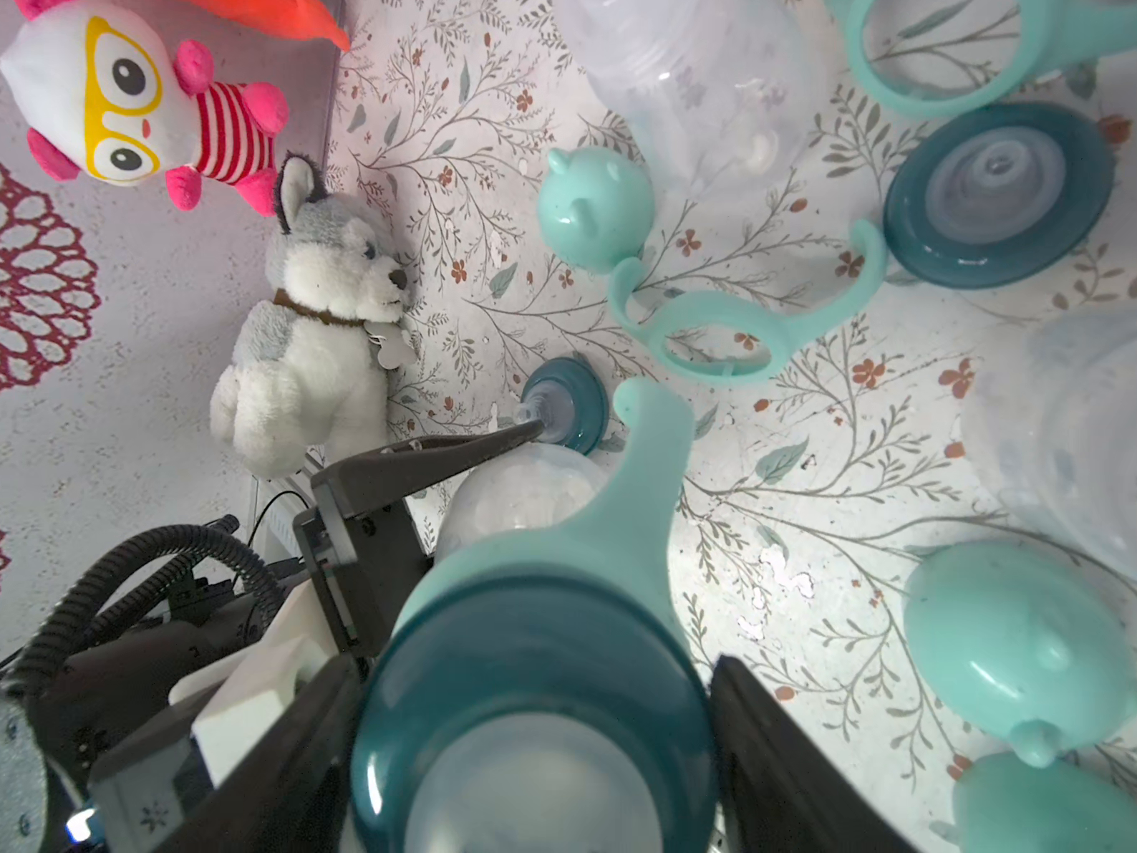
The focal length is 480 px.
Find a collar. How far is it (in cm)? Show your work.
Pixel: (280, 296)
Endpoints: (275, 295), (356, 327)
Apparent size = sqrt((356 - 275)**2 + (327 - 295)**2) = 87 px
Actual size ~ 7.0 cm
Depth = focal length * actual size / apparent size = 480 * 7.0 / 87 = 38.6 cm
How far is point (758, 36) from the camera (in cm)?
17.7
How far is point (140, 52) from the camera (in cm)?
37.0
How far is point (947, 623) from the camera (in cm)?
18.9
